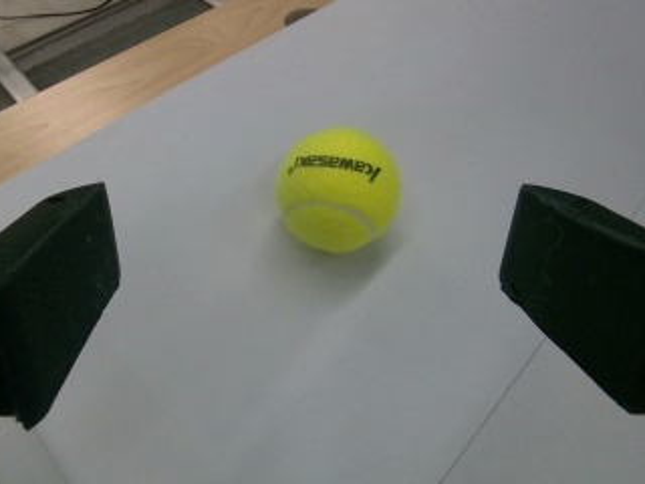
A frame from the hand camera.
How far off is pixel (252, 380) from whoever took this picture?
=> 20.9 cm
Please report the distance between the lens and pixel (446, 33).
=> 39.5 cm
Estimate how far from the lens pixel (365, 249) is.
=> 25.8 cm
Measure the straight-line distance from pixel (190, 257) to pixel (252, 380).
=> 8.0 cm
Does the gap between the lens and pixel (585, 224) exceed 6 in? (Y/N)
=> N
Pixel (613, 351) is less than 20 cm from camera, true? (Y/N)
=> Y
